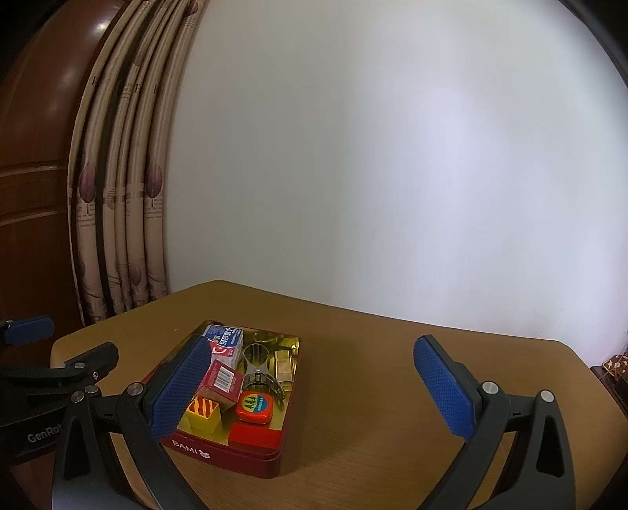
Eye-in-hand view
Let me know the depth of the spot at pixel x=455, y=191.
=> 0.515 meters
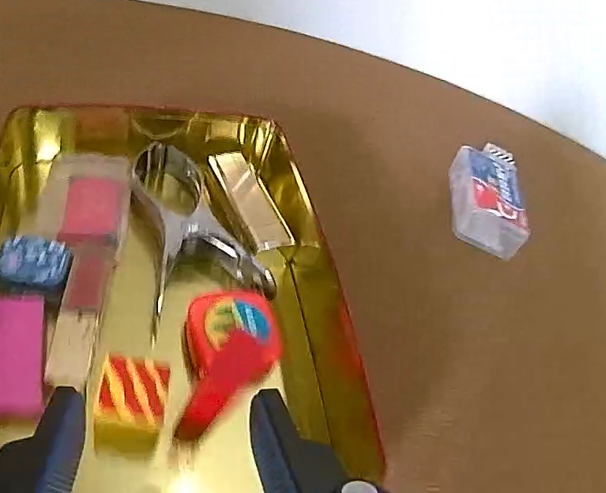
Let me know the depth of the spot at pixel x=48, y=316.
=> 0.202 meters
